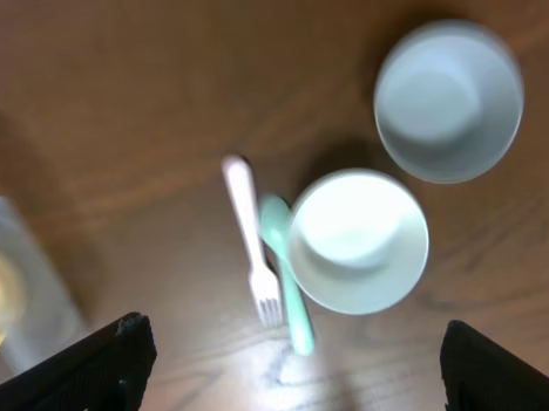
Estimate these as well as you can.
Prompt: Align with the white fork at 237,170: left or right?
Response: Left.

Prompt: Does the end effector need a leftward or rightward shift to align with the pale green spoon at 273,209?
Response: Left.

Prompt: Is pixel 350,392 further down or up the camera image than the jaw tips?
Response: Down.

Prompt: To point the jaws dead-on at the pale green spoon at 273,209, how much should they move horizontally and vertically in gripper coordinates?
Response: 1.9 centimeters to the left, then 7.9 centimeters down.

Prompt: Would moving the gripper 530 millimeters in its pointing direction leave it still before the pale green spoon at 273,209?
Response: No.

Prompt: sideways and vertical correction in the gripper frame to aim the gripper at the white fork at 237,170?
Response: 5.3 centimeters to the left, then 4.3 centimeters down.

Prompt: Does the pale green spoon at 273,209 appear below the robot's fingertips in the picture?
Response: No.

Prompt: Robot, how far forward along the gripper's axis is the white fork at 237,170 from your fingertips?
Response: 26.6 centimeters.

